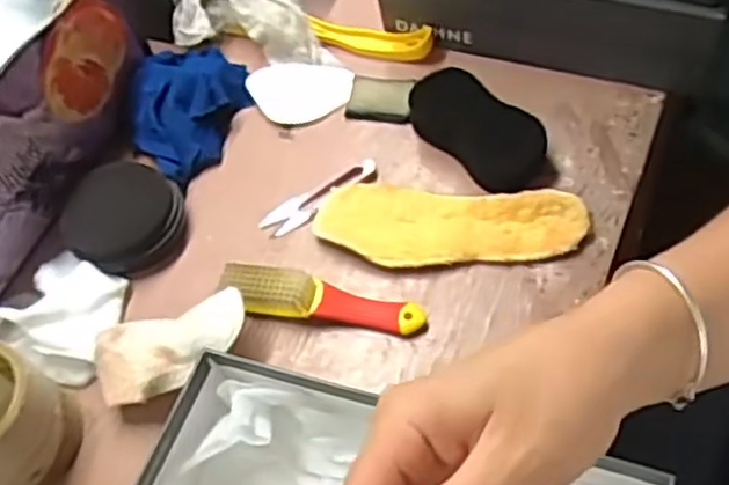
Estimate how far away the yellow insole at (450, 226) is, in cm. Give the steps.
Edges: (312, 222), (591, 233)
True size parallel to the image plane ≈ 21.7 cm
Size in pixels = √((591 - 312)² + (233 - 222)²) = 279 px
Focal length ≈ 820 px
Distance from the camera = focal length · true size / size in pixels = 820 · 21.7 / 279 = 63.8 cm
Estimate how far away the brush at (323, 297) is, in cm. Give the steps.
Edges: (222, 285), (425, 313)
True size parallel to the image plane ≈ 15.3 cm
Size in pixels = √((425 - 222)² + (313 - 285)²) = 205 px
Distance from the camera = focal length · true size / size in pixels = 820 · 15.3 / 205 = 61.2 cm
